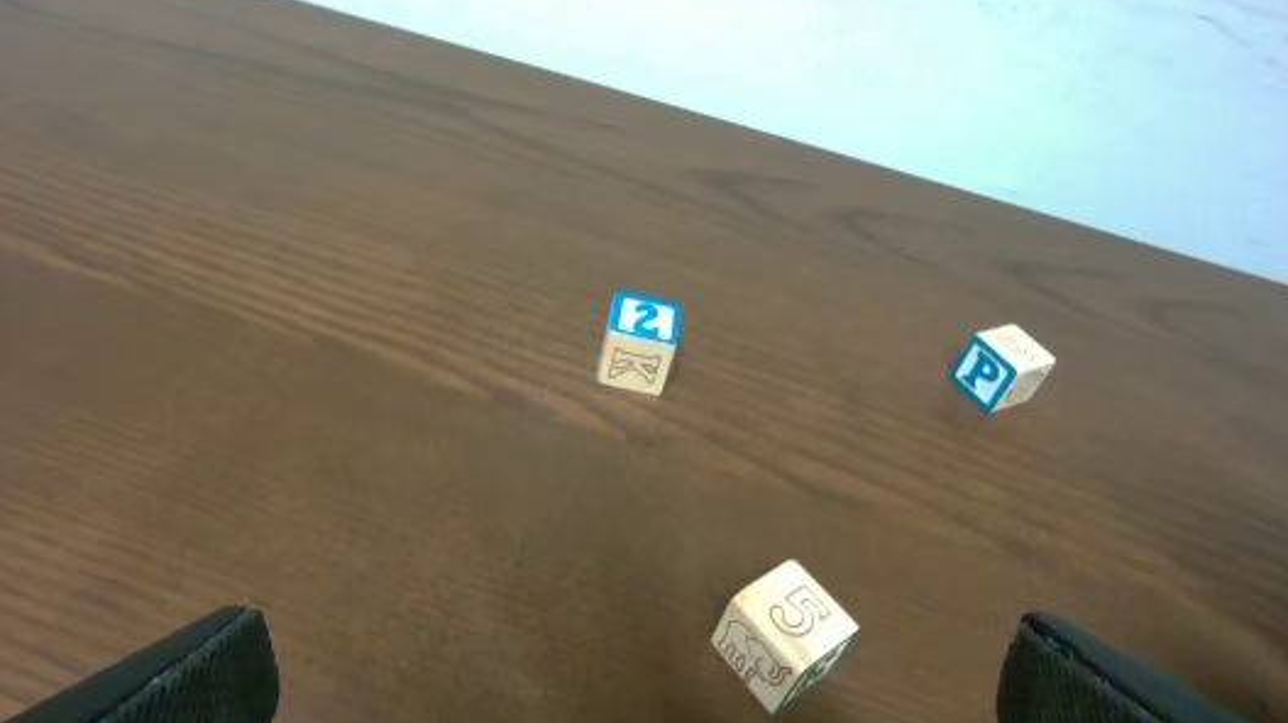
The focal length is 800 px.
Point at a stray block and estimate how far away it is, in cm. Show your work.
Position in the image: (644, 318)
Edge pixels: (630, 390), (650, 299)
Size in pixels = sqrt((650 - 630)^2 + (390 - 299)^2) = 93 px
Real size ≈ 4.0 cm
Distance from the camera = focal length * real size / size in pixels = 800 * 4.0 / 93 = 34.4 cm
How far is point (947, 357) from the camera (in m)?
0.417
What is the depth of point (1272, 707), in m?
0.290
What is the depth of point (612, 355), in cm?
33.7
